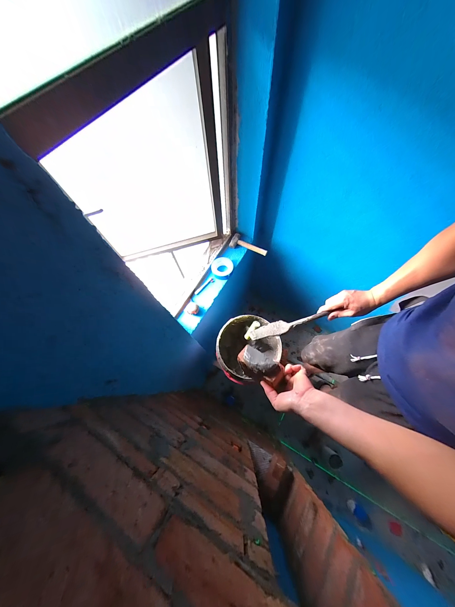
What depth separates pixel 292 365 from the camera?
1.565 ft

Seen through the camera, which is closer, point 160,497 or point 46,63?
point 160,497

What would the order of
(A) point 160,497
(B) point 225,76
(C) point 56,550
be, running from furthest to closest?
(B) point 225,76 > (A) point 160,497 > (C) point 56,550

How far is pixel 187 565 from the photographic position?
0.244 metres

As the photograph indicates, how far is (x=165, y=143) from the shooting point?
76.6cm

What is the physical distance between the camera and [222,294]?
48.77 inches

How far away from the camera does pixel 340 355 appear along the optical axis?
0.676 meters

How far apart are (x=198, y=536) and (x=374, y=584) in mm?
490

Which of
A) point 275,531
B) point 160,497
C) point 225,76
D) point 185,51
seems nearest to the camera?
point 160,497

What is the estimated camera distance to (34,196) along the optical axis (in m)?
0.218

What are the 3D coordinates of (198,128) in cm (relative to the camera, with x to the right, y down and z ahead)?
(-12.2, -73.9, 83.4)

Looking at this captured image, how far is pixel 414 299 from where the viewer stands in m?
0.500

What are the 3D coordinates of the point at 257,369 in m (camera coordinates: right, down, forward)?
(0.067, 0.146, 0.441)

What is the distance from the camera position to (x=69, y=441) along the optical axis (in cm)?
30.5

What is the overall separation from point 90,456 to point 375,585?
2.226 feet

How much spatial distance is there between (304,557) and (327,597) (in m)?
0.144

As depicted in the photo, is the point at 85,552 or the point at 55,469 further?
the point at 55,469

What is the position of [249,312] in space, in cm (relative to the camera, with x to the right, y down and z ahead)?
(24.1, 9.4, 216.3)

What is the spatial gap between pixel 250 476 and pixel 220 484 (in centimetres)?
20.7

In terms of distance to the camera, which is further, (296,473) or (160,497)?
(296,473)

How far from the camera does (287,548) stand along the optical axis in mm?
755

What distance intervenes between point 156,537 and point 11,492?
0.173 meters

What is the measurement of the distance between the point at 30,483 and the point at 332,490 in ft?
6.984
